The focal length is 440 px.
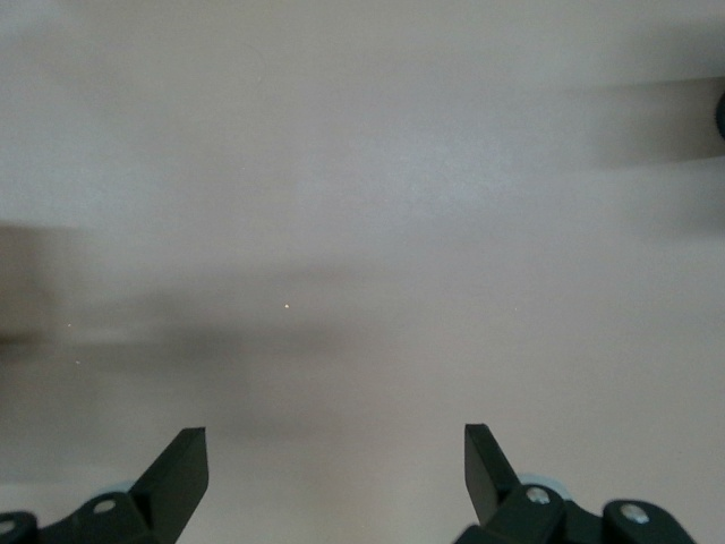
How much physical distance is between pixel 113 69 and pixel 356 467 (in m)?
0.63

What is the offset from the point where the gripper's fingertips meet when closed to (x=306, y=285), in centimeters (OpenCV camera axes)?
(-6.8, -4.5, 42.7)

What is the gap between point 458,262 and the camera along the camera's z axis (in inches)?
22.82

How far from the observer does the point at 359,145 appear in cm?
56.2

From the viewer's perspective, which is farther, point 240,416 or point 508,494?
point 240,416

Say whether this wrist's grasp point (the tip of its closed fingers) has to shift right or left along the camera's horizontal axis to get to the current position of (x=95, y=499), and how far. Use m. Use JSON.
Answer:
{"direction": "left", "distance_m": 0.054}

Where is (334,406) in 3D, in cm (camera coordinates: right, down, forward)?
(-4.3, 18.6, 61.5)

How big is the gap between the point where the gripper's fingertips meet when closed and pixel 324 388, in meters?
0.46

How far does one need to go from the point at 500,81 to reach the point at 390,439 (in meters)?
0.50

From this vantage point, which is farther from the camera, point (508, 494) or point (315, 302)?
point (315, 302)

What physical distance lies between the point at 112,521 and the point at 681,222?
668 mm

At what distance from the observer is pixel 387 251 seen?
1.905 ft

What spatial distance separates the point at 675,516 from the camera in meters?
0.62

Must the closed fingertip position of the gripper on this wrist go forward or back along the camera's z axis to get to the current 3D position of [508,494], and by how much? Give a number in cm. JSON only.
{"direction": "back", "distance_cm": 5.2}

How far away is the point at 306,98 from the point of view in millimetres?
556

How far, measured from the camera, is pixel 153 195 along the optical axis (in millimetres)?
581

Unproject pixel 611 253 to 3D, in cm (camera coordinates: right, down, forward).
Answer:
(32.2, -2.7, 57.1)

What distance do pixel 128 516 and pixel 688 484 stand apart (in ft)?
2.50

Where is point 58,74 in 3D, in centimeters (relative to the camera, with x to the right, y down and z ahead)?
(-39.7, -25.8, 56.2)

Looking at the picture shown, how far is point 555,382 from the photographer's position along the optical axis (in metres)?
0.60

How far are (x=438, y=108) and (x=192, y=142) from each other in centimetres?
32.2

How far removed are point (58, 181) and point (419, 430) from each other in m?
0.60

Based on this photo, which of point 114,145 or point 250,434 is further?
point 250,434

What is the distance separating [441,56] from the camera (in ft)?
1.78

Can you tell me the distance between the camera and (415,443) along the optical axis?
619mm
